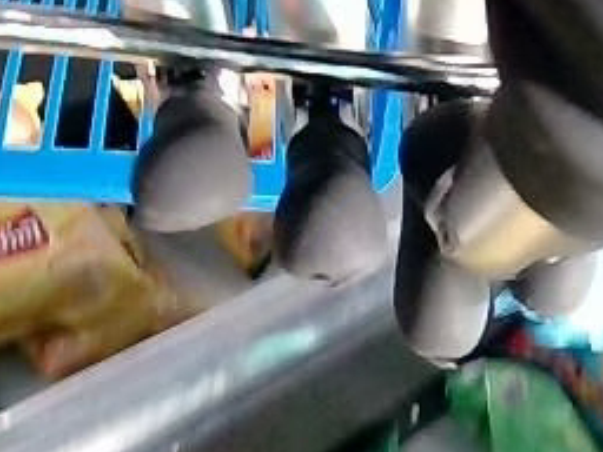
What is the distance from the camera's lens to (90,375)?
34.8 cm

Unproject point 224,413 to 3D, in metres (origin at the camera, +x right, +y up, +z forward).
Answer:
(-0.041, -0.100, 0.385)

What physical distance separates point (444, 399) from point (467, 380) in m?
0.038

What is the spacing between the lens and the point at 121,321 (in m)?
0.651

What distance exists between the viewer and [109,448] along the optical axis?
1.118 feet

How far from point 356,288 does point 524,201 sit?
0.368m

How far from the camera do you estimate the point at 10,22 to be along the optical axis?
0.108 m

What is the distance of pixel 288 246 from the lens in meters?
0.113

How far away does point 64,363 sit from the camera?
63.7 centimetres

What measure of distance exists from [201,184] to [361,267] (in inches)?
1.08

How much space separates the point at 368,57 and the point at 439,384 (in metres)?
0.575

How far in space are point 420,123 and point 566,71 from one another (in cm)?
5.5

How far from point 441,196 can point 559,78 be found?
0.123ft

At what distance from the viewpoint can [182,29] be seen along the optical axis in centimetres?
11.5

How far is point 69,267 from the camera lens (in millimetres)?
600

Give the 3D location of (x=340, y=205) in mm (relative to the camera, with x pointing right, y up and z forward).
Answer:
(6, 3, 111)

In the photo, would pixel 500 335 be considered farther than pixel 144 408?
Yes

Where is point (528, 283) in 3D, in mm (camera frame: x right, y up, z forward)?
(41, -10, 129)

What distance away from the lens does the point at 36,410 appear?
330 millimetres
